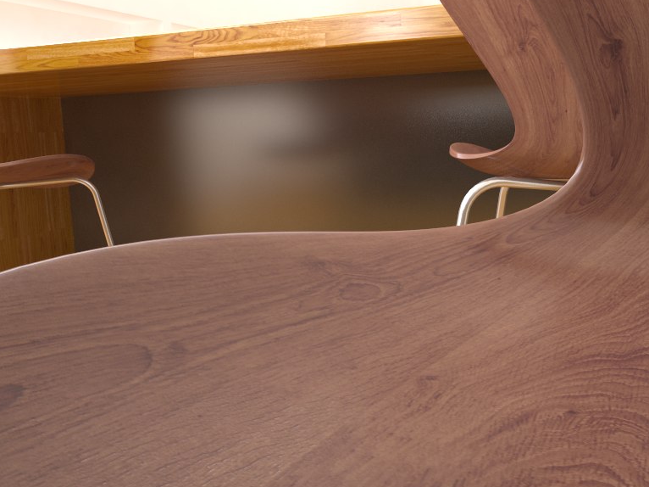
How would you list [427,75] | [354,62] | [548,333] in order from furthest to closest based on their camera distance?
[427,75] → [354,62] → [548,333]

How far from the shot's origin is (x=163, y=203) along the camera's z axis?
2.23 m

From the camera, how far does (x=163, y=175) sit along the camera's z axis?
7.25 ft

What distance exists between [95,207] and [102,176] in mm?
101

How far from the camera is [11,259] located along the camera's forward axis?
7.02 feet

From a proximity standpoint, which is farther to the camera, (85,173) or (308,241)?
(85,173)

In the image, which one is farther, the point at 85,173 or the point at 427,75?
the point at 427,75

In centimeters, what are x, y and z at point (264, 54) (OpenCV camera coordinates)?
(-10, -32, 127)

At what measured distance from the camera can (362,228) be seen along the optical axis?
6.56 ft

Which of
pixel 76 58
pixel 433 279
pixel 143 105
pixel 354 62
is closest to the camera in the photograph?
pixel 433 279

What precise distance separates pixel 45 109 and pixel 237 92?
0.62 metres

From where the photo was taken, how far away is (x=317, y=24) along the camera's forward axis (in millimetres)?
1197

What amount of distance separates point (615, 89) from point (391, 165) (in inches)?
66.9

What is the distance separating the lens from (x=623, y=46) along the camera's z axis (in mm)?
249

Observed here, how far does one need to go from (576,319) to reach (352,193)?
1783 millimetres

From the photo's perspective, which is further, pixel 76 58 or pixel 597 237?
pixel 76 58

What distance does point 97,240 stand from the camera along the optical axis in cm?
234

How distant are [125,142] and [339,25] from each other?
4.02ft

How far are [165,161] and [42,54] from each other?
0.80 metres

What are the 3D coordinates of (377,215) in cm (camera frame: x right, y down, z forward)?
(14, -7, 198)

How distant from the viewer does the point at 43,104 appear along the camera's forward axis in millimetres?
2244

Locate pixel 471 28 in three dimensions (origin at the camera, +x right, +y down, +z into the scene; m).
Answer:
(0.16, -0.24, 0.84)

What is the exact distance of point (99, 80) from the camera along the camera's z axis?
1684mm
